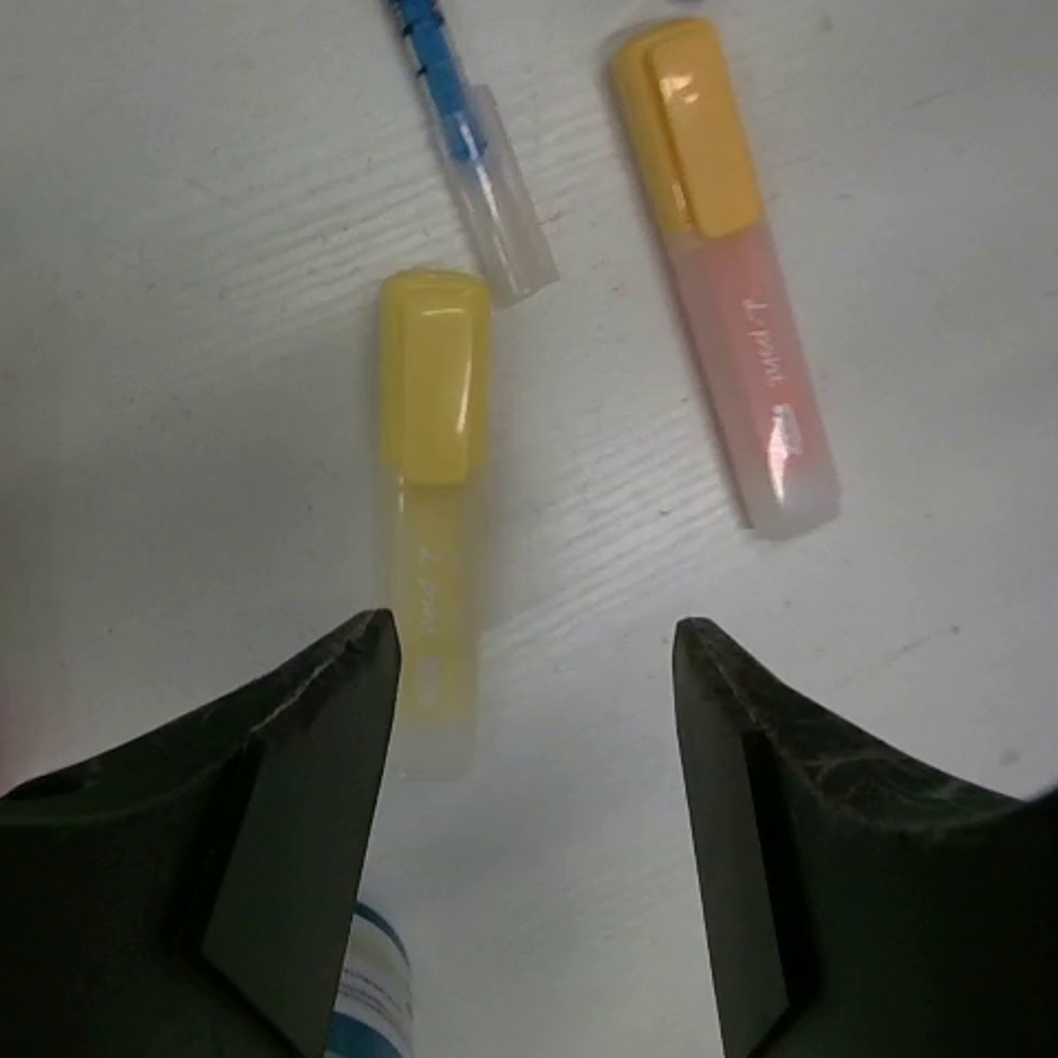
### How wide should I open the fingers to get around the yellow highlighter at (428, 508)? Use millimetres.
22mm.

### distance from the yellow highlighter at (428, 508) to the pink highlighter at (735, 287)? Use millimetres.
83mm.

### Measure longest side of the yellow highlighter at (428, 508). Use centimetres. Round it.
12cm.

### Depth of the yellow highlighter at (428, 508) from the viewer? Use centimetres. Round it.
19cm.

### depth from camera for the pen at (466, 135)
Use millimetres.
181mm.

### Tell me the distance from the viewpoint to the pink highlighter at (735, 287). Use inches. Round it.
7in.

